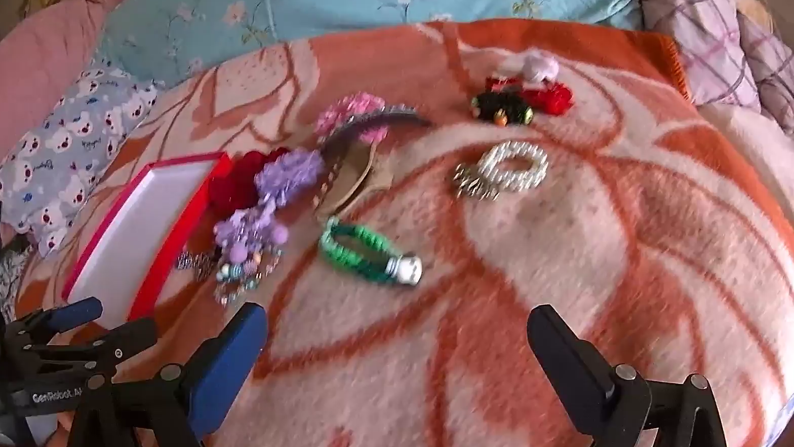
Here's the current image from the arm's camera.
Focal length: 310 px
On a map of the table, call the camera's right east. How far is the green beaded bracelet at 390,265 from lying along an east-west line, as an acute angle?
About 33 degrees.
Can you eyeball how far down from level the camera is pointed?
About 43 degrees.
